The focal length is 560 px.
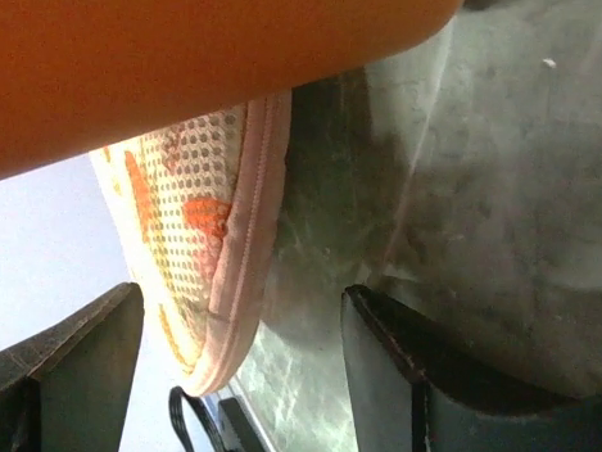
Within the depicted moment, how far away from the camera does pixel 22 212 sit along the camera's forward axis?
0.42 metres

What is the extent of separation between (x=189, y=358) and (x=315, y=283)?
0.158 feet

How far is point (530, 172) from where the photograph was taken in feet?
0.31

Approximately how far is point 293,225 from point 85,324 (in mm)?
100

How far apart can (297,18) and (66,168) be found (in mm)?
398

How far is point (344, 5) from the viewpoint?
7.4 cm

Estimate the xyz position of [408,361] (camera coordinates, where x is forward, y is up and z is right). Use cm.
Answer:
(8.9, -2.1, 1.7)

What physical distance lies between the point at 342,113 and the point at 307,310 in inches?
3.03

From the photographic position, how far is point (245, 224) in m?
0.13

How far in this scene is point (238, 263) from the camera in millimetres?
134

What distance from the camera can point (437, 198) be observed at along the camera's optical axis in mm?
118

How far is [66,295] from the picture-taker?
461 millimetres

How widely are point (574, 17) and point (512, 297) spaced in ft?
0.16

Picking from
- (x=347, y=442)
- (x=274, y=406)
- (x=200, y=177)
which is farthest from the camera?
(x=274, y=406)

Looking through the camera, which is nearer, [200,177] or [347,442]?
[200,177]

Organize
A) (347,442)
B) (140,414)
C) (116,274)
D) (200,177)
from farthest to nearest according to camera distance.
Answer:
1. (140,414)
2. (116,274)
3. (347,442)
4. (200,177)

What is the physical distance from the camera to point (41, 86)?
0.06 metres

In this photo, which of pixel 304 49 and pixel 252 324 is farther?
pixel 252 324

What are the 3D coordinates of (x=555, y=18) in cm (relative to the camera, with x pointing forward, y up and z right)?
(8.4, 3.0, 3.7)

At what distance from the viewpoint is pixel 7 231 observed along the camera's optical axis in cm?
42.1

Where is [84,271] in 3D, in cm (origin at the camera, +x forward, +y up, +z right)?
(46.0, -3.9, -18.4)
